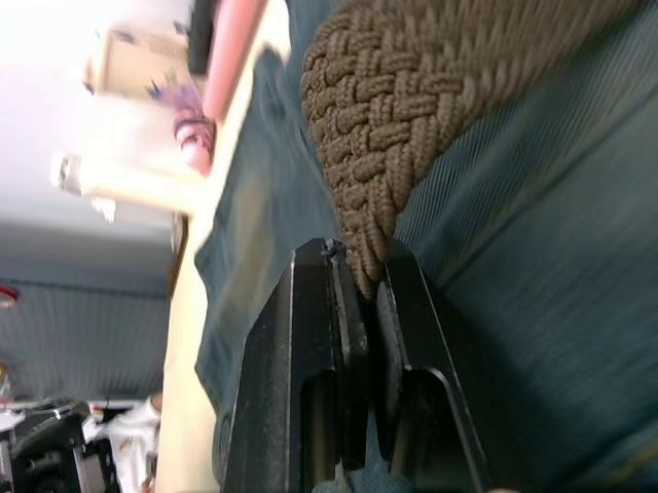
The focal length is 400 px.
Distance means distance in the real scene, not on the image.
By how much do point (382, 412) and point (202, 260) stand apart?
0.469 metres

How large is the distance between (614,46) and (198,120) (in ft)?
2.159

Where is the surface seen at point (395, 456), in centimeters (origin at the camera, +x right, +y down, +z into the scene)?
(1.1, 3.4, 6.2)

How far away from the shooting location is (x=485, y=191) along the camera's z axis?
0.311 feet

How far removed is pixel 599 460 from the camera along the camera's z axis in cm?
6.7

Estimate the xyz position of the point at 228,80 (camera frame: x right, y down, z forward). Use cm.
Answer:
(-13.3, -21.8, 55.2)

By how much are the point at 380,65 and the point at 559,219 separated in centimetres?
4.6

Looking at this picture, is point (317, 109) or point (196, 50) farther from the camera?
point (196, 50)

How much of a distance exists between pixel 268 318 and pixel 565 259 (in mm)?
58

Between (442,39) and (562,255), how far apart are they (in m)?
0.047

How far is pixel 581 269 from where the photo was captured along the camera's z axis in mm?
75

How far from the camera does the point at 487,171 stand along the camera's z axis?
0.094m

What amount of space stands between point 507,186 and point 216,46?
51.6 cm

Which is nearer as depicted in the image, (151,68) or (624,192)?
(624,192)

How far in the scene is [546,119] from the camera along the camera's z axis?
0.082 metres

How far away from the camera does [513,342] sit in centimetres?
8.1

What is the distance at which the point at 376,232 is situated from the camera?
0.226ft

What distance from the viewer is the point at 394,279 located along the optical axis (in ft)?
0.220

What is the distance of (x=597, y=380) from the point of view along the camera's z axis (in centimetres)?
6.8

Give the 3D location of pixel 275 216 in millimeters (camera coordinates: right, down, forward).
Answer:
(-33, -16, 265)
